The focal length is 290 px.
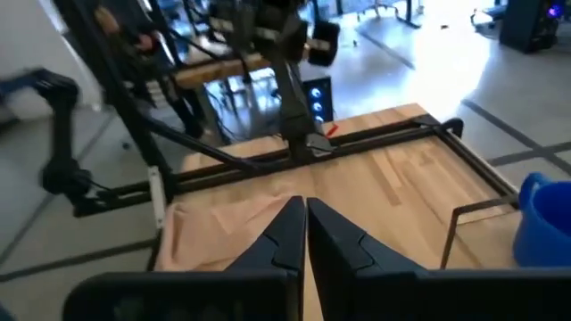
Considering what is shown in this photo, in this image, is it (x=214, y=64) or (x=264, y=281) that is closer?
(x=264, y=281)

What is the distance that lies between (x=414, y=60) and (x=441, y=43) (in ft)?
1.910

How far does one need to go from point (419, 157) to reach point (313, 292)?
43.9 centimetres

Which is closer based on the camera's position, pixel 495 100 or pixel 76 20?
pixel 76 20

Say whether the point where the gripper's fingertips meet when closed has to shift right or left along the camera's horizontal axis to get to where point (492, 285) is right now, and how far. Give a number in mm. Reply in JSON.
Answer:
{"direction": "right", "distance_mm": 17}

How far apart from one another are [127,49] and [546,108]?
3.176 metres

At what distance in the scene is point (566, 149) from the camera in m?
1.987

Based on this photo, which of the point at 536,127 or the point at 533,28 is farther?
the point at 533,28

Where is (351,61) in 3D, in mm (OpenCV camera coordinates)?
(905, -1319, 3810)

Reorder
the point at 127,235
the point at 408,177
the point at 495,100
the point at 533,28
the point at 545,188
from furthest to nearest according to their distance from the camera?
the point at 533,28 → the point at 495,100 → the point at 127,235 → the point at 408,177 → the point at 545,188

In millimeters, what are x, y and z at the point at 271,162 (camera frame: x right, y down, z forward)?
(-32, 4, 803)

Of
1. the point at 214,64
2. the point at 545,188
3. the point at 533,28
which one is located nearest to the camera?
the point at 545,188

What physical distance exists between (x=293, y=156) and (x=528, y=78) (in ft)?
10.160

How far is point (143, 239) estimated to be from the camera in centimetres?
206.3

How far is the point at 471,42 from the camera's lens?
3554 millimetres

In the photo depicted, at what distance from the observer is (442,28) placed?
4.047m

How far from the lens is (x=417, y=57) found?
11.567ft

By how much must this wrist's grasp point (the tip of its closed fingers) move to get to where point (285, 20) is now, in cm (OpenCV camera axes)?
(-0.7, -18.2, 22.8)

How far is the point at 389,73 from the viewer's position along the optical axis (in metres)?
3.353

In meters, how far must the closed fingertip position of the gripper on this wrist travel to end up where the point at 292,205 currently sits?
0.017

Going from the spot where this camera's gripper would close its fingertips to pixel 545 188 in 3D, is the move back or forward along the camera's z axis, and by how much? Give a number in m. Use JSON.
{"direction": "forward", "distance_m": 0.194}

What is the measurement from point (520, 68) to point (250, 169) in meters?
3.404

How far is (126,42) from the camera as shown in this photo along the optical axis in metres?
1.864

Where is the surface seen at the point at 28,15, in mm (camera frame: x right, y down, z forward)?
(-2892, -1652, 3262)

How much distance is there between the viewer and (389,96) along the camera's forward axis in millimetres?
2969

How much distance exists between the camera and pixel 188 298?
3.5 centimetres

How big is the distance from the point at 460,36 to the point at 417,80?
52.43 inches
